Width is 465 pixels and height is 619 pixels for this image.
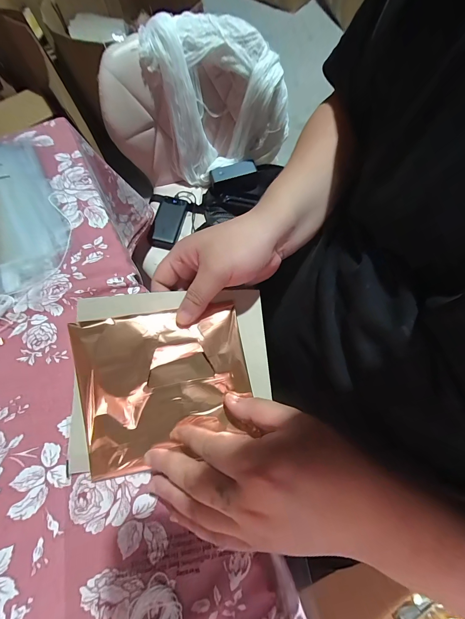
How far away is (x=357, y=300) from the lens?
0.255m

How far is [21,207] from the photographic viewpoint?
34.4 cm

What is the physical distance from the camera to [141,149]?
698 millimetres

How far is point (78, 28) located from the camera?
105.2 cm

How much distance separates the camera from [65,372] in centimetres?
28.3

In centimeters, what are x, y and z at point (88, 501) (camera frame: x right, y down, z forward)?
(-12.7, 17.0, 24.3)

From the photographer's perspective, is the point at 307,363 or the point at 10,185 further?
the point at 10,185

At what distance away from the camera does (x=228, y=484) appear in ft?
0.630

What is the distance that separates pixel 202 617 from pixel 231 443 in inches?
5.44

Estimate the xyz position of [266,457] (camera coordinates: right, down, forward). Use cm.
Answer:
(2.4, 10.2, 19.0)

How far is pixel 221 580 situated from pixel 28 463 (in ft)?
0.647

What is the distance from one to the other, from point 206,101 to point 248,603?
0.874 m

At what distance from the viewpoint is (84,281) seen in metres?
0.314

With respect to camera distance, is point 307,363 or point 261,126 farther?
point 261,126

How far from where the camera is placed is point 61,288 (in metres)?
0.314

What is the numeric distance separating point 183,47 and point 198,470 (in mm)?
782

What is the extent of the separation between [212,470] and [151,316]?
0.482 ft

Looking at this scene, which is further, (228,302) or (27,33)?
(27,33)

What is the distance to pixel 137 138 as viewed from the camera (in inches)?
26.11

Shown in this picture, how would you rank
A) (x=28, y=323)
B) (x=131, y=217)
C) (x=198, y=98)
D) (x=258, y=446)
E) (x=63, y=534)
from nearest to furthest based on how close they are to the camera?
(x=258, y=446)
(x=63, y=534)
(x=28, y=323)
(x=131, y=217)
(x=198, y=98)

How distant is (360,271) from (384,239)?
3.6cm

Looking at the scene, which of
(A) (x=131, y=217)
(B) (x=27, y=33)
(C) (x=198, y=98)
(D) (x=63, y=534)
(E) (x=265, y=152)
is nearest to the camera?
(D) (x=63, y=534)

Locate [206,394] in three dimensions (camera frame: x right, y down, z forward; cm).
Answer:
(-2.5, 8.1, 26.4)
